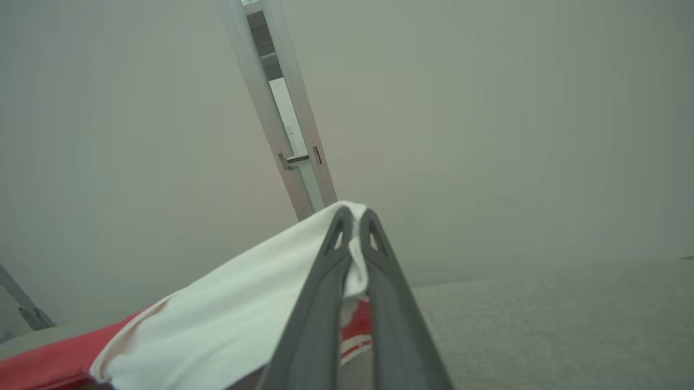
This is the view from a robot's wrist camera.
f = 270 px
**Question:** distance the point at (x=422, y=54) and the point at (x=126, y=134)
(in cm) Return JSON.
**Answer:** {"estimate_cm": 59.7}

**Question:** camera to the point at (x=561, y=209) distance pls
(in cm) Return JSON.
**Answer:** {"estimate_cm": 52.1}

**Question:** How far into the scene is the point at (x=242, y=77), counting from the camera, in cm? Return JSON.
**Answer:** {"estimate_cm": 47.6}

**Question:** Identify the one closer to the camera: the point at (x=422, y=54) or the point at (x=126, y=134). Return JSON.
**Answer:** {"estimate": "point at (x=422, y=54)"}

**Question:** What's the camera's distance to the point at (x=589, y=167), in cm? Return JSON.
**Answer:** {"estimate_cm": 48.4}

**Question:** How far from the camera would you say the point at (x=84, y=51) is, in cm? Return JSON.
**Answer:** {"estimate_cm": 47.8}

**Question:** How far away from the viewer does the point at (x=100, y=56) sit, in cm? Return JSON.
**Answer:** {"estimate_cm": 47.9}

